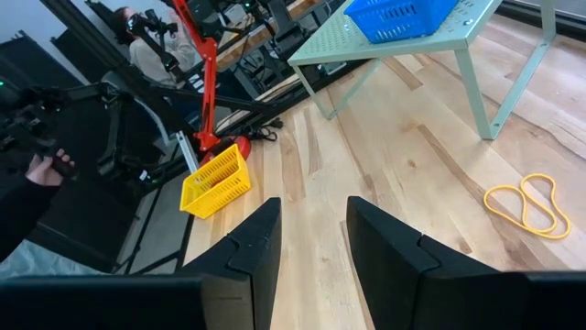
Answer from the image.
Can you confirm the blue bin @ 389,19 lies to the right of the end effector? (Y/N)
Y

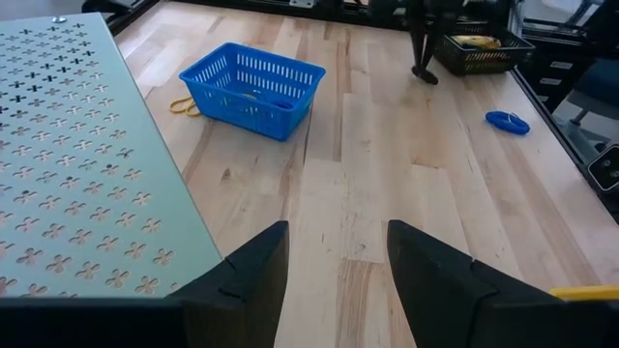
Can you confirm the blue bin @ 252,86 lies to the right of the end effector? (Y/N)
N

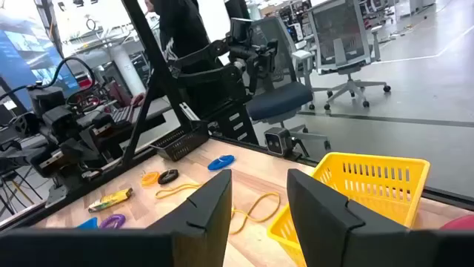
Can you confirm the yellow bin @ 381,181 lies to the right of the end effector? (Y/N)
Y

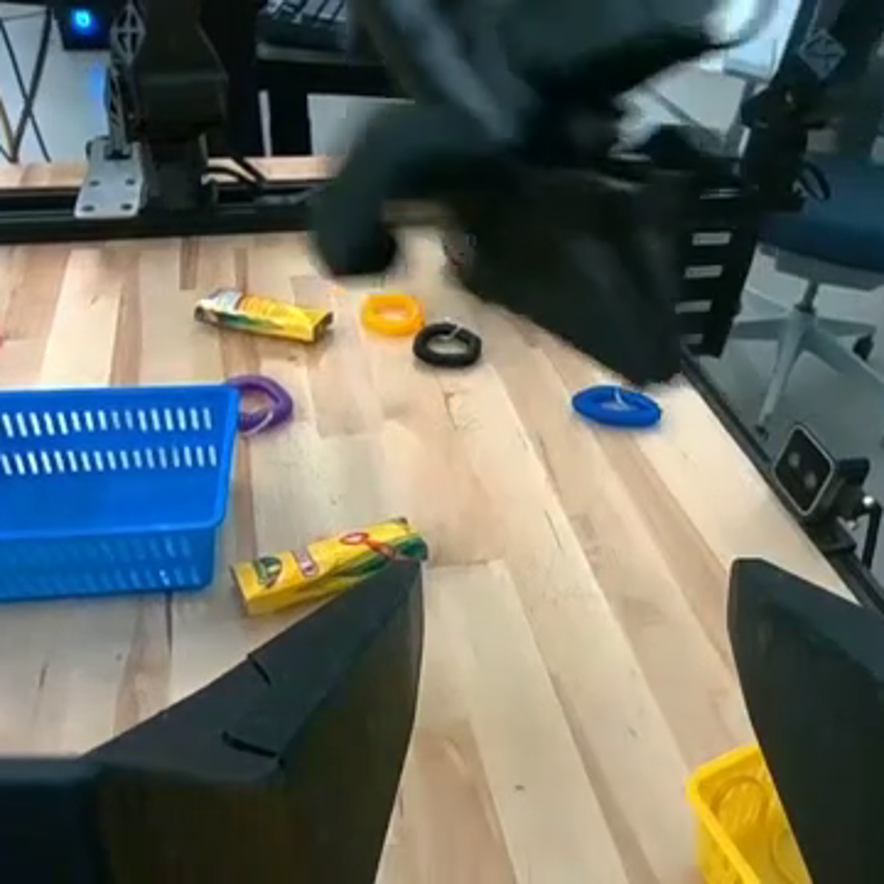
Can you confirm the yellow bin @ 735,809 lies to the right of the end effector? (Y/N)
Y

